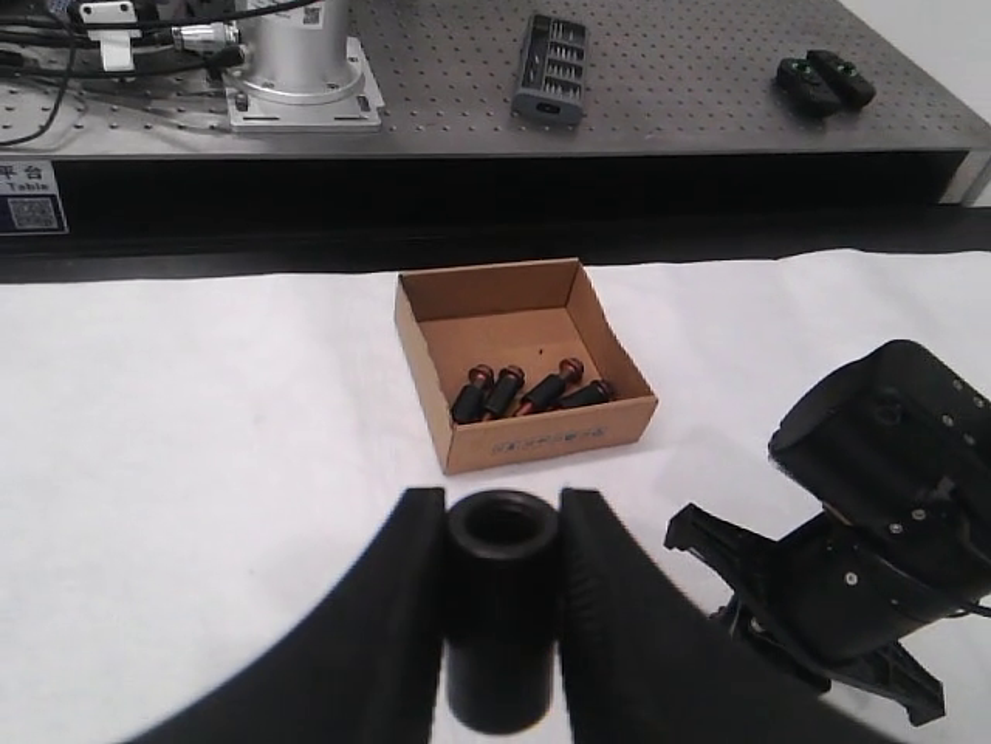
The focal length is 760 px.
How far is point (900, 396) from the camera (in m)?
0.294
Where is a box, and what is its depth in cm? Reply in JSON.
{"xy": [541, 440], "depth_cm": 51.6}
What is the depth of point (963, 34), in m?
0.970
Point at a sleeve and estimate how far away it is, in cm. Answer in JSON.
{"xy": [502, 620], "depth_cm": 10.5}
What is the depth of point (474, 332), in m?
0.603
